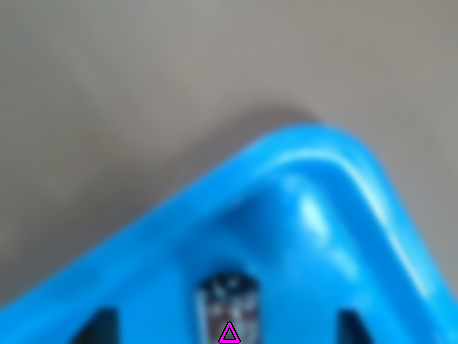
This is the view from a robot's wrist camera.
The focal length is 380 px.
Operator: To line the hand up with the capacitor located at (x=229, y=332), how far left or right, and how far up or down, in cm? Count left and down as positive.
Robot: (+0.0, +0.3)
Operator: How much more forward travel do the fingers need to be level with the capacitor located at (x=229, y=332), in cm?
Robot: 0.5
